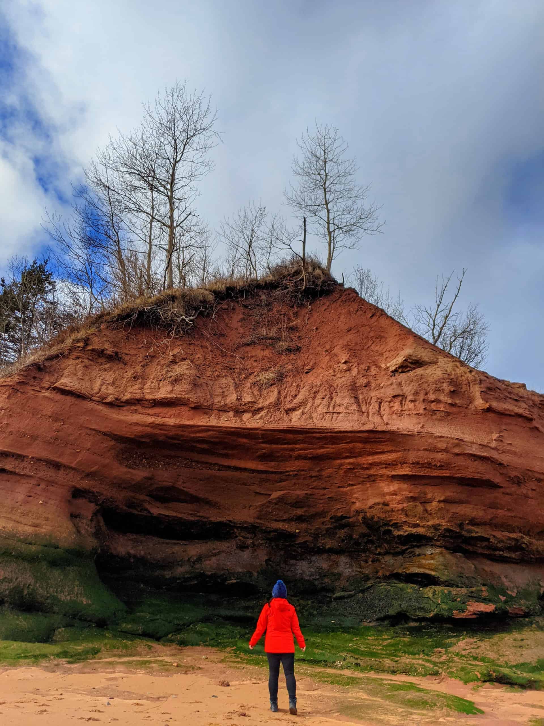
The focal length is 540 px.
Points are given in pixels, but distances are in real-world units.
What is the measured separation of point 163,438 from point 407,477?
13.6 ft

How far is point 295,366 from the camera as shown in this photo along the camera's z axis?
34.8 feet

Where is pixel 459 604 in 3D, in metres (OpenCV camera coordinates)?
(2.87, 3.68, 8.25)

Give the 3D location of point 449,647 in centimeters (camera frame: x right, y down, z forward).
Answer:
(262, 420, 798)

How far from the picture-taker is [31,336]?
14.0m

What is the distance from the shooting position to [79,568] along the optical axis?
8234 mm

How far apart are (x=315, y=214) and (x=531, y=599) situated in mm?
11467

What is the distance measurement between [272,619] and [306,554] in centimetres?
430

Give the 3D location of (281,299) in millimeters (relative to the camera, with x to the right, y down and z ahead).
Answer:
(208, -1439, 12227)

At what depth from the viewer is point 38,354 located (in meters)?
9.78

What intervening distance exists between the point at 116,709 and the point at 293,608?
1.87 m

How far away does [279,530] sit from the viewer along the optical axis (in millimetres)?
9516

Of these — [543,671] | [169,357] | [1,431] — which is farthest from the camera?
[169,357]

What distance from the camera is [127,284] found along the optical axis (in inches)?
495

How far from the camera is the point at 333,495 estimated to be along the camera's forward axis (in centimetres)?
935

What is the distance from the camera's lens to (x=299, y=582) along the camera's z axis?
945 centimetres

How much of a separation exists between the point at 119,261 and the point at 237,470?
7283 mm

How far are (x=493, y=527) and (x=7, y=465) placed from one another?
7.93m

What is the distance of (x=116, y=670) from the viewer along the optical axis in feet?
21.7

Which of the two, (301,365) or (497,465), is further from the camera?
(301,365)

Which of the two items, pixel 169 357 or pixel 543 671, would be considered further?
pixel 169 357

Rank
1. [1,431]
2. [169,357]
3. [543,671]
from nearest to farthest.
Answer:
[543,671], [1,431], [169,357]

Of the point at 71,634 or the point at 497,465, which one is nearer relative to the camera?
the point at 71,634
